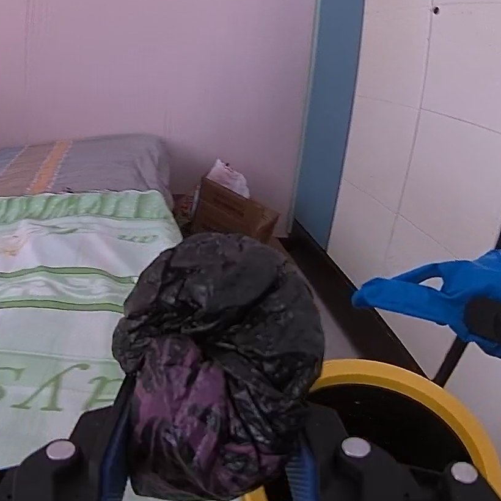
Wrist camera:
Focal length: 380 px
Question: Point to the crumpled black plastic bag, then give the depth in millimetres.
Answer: x=219, y=358, 88 mm

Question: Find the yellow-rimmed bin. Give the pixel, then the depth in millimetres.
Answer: x=472, y=437, 296 mm

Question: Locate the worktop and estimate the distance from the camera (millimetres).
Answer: This photo doesn't show any worktop.

